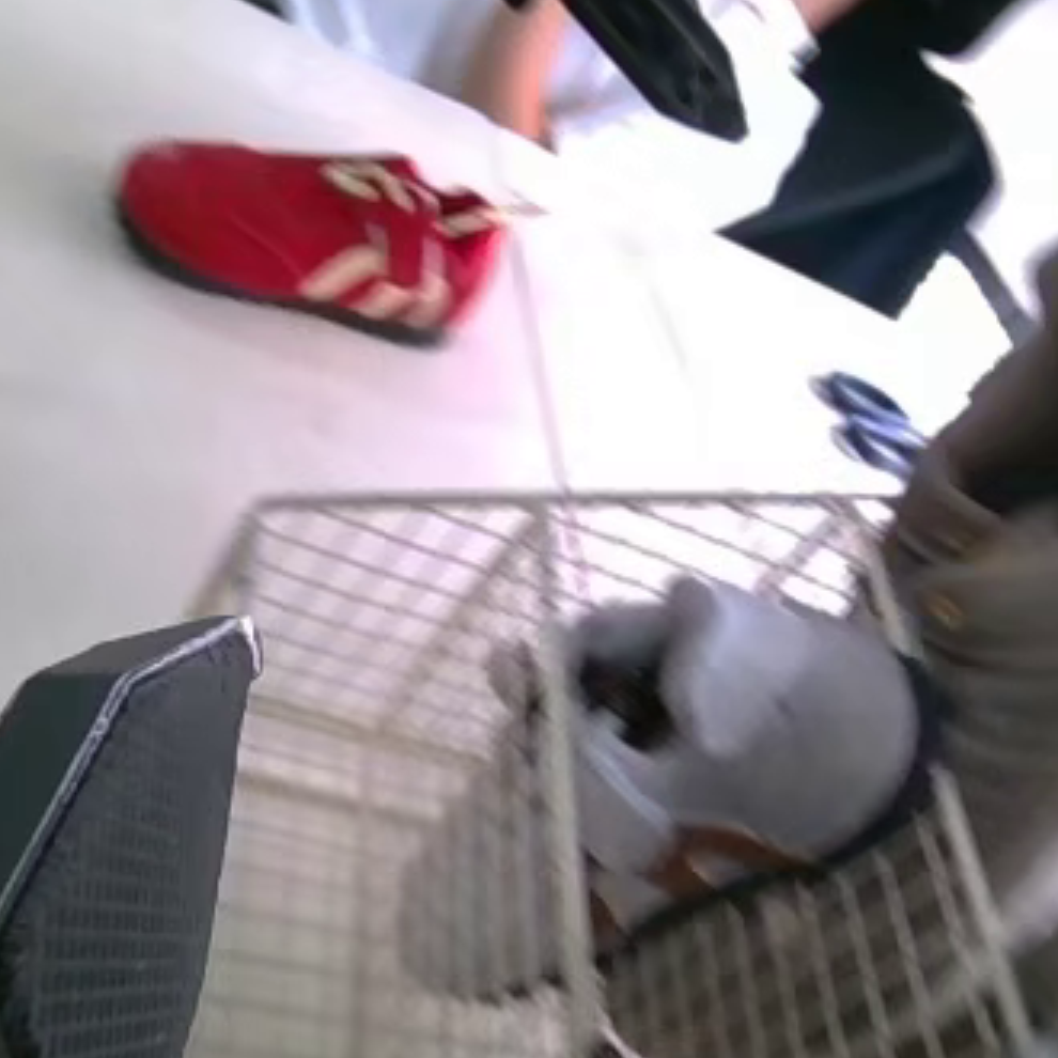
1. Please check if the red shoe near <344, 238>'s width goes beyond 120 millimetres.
No
